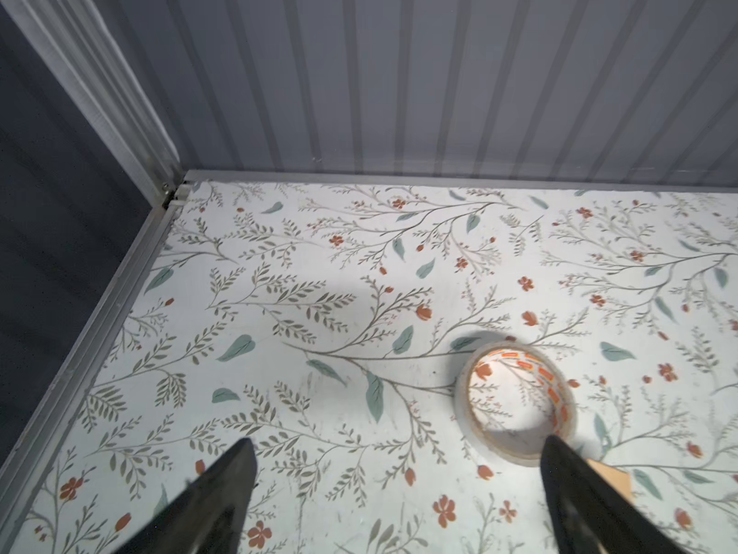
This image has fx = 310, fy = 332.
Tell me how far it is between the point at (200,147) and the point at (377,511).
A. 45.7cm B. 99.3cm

A. 45.7cm

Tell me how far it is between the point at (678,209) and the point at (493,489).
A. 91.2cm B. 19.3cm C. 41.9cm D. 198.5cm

C. 41.9cm

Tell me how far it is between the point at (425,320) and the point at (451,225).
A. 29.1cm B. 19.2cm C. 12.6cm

C. 12.6cm

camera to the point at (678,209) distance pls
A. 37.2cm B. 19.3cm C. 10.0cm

A. 37.2cm

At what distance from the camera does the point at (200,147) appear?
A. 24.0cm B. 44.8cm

B. 44.8cm

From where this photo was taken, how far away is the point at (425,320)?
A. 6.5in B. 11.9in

B. 11.9in

